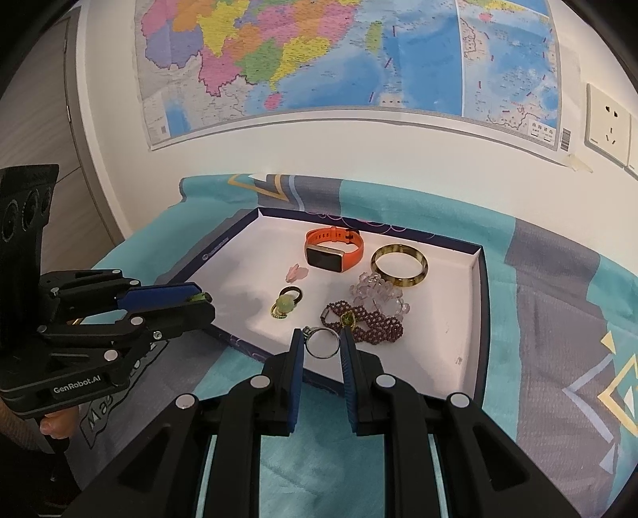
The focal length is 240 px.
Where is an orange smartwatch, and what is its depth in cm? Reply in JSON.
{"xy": [324, 258], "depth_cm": 25.3}
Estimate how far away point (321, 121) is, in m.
0.305
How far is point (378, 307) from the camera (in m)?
0.210
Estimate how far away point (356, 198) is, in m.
0.336
